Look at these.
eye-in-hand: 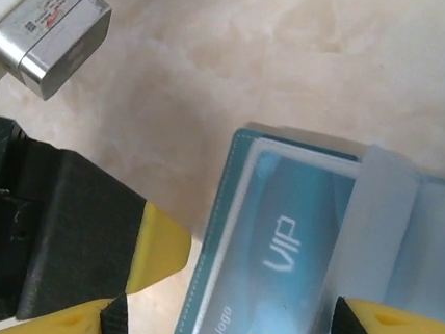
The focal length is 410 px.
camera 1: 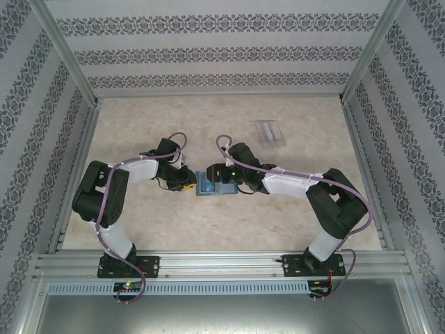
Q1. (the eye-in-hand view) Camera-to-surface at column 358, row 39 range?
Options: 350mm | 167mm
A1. 167mm

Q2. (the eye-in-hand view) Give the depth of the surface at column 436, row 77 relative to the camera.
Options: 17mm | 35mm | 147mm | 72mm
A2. 147mm

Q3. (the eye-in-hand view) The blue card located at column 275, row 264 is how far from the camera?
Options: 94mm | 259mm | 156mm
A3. 156mm

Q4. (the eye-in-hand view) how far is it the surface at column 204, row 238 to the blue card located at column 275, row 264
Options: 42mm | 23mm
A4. 42mm

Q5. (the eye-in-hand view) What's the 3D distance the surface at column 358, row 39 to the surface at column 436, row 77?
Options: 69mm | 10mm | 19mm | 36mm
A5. 36mm

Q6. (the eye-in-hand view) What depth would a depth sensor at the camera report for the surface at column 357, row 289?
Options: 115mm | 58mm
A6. 115mm

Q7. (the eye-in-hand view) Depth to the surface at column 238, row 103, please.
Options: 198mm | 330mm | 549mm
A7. 198mm

